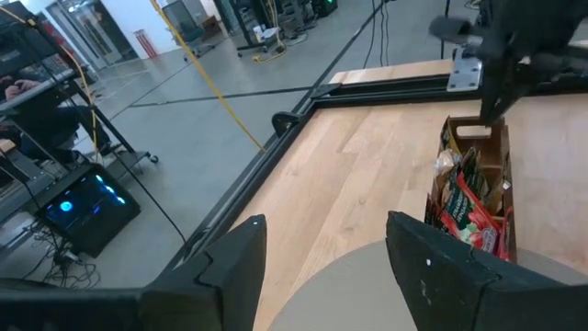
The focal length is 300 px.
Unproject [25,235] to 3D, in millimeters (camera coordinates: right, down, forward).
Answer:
(-1986, 493, 2156)

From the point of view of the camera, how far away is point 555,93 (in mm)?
461

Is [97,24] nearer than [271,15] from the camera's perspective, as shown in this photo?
No

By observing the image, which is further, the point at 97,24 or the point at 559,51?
the point at 97,24

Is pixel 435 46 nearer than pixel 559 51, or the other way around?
pixel 559 51

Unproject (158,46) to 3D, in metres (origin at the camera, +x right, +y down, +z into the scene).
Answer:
(-2.781, -2.458, 5.952)

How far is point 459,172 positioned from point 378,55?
2.945 metres

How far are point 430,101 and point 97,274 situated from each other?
7.125 feet

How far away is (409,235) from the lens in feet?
0.284

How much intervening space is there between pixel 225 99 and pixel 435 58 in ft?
7.404

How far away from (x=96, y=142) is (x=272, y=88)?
1784mm

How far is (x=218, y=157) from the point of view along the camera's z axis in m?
2.512

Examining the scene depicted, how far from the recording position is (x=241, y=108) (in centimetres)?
314.8

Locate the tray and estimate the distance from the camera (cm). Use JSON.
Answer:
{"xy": [501, 151], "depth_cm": 35.0}

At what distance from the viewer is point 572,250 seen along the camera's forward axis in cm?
29.2

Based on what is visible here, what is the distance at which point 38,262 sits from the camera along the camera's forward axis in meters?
2.118

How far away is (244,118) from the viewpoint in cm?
293.5

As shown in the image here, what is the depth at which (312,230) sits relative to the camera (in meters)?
0.431
